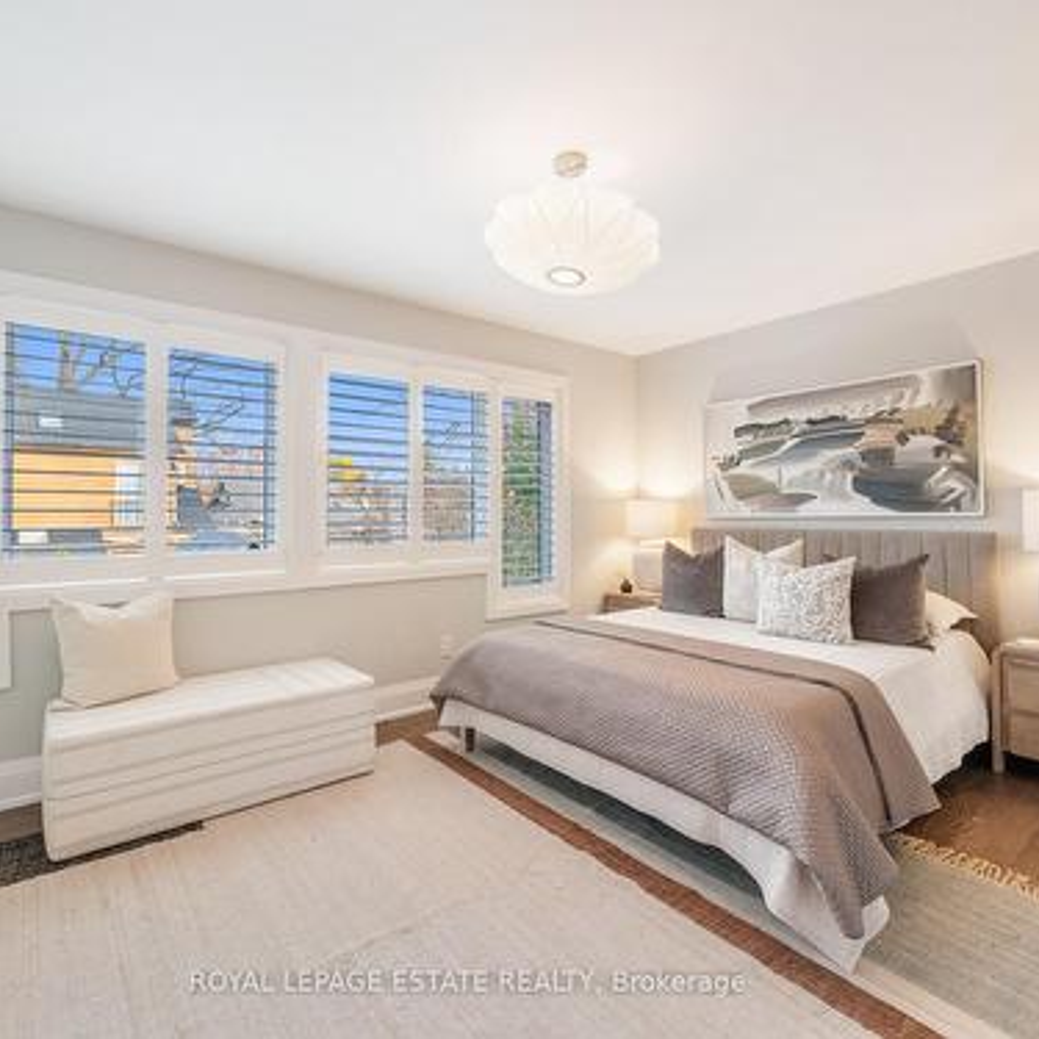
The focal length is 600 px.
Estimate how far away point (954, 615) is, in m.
2.936
